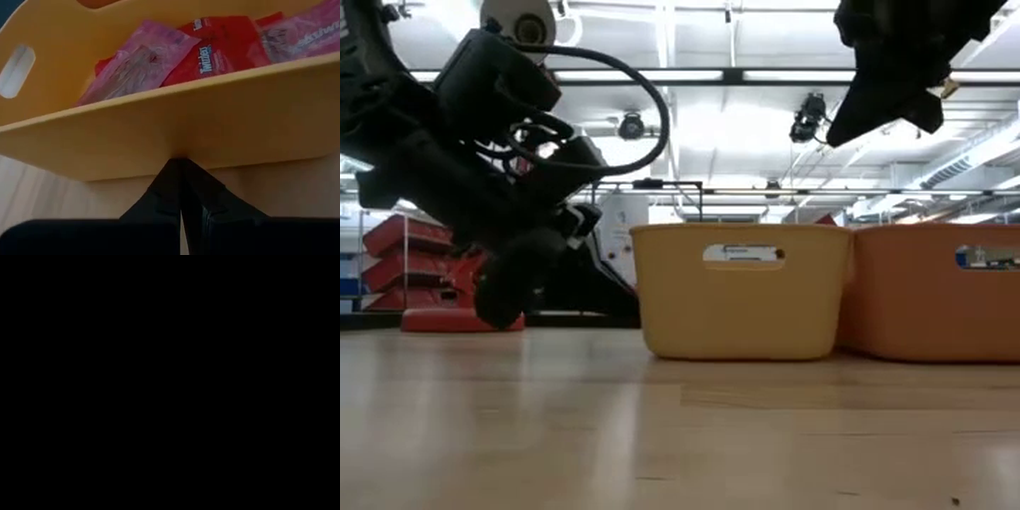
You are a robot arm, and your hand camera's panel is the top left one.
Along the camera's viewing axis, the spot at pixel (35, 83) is 0.155 m out.
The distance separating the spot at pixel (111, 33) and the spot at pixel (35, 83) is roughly 0.075 m.
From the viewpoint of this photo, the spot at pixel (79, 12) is 0.179 m away.
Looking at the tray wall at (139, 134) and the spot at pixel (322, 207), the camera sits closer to the tray wall at (139, 134).
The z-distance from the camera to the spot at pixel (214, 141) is 0.091 m.
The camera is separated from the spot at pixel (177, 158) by 0.107 m.
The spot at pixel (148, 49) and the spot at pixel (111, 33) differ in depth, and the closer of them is the spot at pixel (148, 49).
